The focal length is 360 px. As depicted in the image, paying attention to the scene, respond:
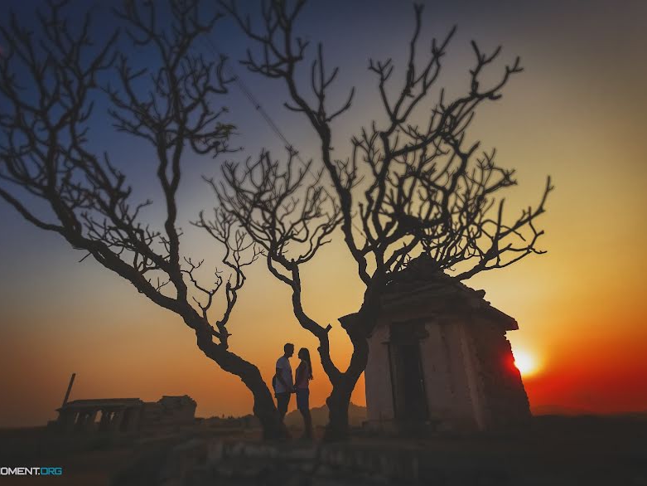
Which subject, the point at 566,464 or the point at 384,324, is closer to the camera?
the point at 566,464

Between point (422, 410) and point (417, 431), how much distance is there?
3.24ft

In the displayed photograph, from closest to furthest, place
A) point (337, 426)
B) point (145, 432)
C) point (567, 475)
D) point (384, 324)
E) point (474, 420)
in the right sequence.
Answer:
point (567, 475), point (337, 426), point (474, 420), point (384, 324), point (145, 432)

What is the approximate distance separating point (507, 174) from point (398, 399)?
7753mm

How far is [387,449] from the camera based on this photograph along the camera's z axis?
551 cm

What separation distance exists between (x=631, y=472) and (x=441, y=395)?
610cm

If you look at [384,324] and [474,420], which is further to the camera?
[384,324]

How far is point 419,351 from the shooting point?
38.6 ft

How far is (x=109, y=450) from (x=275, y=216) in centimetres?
964

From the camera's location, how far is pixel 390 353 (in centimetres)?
1229

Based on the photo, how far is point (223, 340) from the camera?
9144 millimetres

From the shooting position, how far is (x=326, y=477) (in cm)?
518

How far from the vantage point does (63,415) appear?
664 inches

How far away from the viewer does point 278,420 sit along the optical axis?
7932mm

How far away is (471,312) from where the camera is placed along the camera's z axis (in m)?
11.9

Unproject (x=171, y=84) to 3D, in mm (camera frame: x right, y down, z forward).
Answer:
(-3613, -3778, 8430)

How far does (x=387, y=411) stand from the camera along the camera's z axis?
1184cm

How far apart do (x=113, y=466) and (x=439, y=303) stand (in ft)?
33.1

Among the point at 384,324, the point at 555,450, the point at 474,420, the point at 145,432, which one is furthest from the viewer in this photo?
the point at 145,432

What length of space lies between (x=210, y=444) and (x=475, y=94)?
329 inches

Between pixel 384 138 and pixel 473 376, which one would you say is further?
pixel 473 376

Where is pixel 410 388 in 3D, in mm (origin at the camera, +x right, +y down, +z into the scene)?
(2965, 4965, 12294)

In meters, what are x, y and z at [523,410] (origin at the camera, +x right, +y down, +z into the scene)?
(7.40, 6.20, 13.48)
